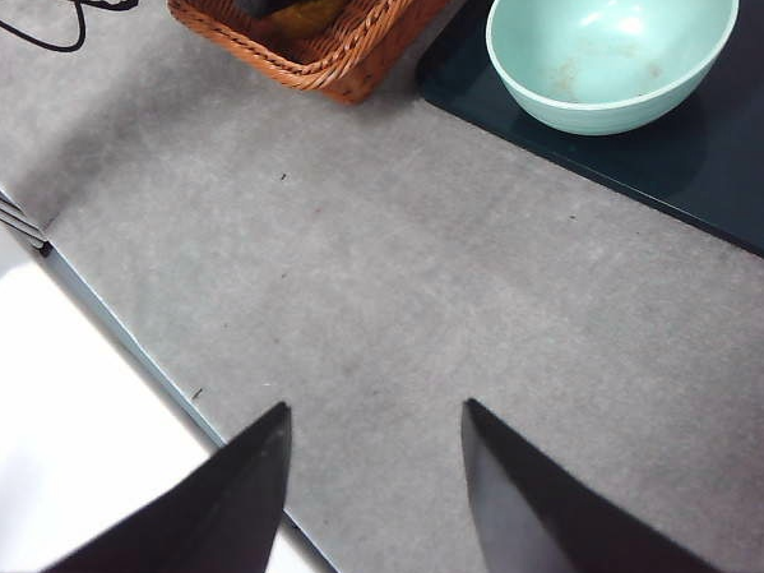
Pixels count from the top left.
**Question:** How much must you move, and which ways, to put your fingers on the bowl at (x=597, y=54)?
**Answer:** Right by 13.6 cm / up by 7.4 cm / forward by 27.4 cm

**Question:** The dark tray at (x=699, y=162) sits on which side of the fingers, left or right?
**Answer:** Right

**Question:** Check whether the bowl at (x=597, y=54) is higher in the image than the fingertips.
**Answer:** Yes

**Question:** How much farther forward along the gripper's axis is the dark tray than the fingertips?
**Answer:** 20.5 cm

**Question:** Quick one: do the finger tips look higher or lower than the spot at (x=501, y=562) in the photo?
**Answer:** Higher

